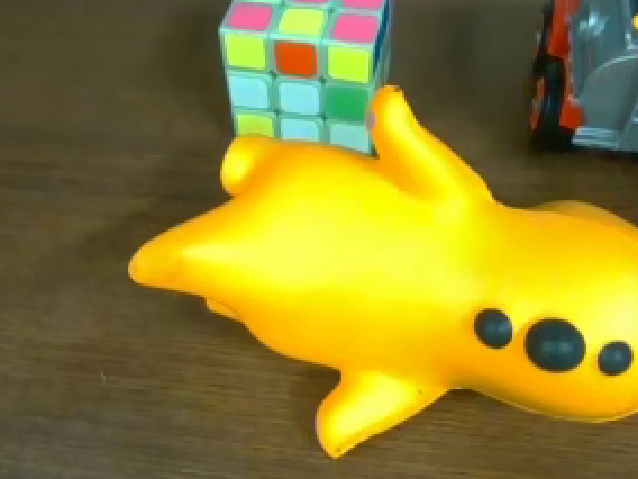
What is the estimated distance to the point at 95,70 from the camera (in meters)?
0.326

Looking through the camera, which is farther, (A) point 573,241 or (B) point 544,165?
(B) point 544,165

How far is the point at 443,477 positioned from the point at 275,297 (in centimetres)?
7.3

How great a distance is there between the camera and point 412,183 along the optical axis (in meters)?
0.192

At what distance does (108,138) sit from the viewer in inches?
11.80

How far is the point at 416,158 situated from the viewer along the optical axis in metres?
0.188

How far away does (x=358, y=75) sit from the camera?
25.4 centimetres

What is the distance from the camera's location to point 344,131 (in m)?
0.277

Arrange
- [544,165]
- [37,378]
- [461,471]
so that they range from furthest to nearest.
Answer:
[544,165] > [37,378] > [461,471]

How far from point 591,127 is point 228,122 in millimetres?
143

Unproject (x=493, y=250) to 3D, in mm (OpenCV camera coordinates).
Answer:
(44, 3, 186)

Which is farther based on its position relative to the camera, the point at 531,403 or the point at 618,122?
the point at 618,122

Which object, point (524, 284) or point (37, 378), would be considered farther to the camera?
point (37, 378)

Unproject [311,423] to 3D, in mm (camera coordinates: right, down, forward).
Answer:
(-2, 55, 224)

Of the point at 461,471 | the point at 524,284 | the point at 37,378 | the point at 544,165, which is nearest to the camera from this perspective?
the point at 524,284

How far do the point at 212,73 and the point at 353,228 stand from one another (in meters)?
0.159

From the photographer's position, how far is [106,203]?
279mm

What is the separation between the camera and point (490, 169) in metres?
0.283

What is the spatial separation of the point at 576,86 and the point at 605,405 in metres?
0.113

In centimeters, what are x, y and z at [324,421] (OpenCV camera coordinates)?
(0.2, 5.1, 21.0)

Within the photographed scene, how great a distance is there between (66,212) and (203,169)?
0.177 feet

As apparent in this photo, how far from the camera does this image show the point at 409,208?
0.631 ft

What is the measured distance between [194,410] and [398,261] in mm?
84
